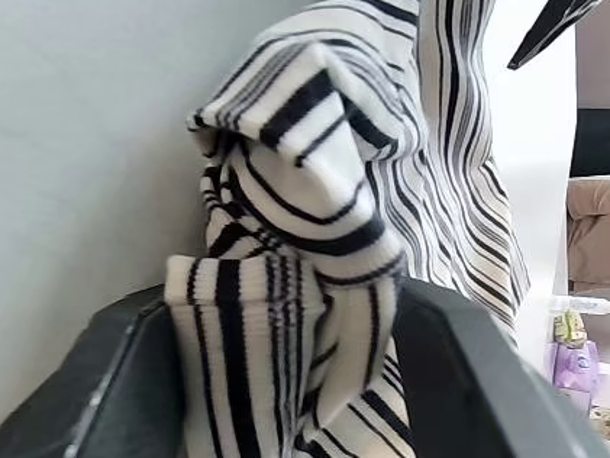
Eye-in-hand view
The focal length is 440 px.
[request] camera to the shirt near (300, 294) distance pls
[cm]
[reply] 7.9 cm
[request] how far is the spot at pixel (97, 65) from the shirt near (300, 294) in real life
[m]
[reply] 0.060 m
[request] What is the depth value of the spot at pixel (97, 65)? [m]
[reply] 0.088 m
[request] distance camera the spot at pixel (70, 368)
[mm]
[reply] 62 mm
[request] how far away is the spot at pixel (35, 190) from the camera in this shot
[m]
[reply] 0.077 m
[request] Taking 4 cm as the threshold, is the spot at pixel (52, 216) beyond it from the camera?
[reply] yes
